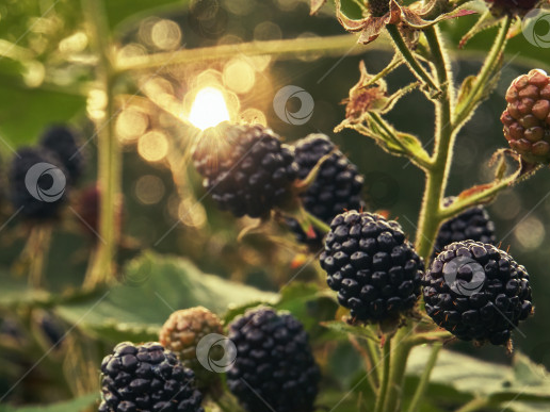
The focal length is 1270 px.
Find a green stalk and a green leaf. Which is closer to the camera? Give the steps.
Green stalk: at (440, 152), depth ≈ 23.1 cm
Green leaf: at (156, 298), depth ≈ 34.0 cm
Comparison: 23.1 < 34.0
Closer: green stalk
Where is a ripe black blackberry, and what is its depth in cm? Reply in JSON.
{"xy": [150, 409], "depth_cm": 23.1}
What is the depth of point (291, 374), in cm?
24.9
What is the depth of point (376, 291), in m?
0.226
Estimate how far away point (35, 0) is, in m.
0.388
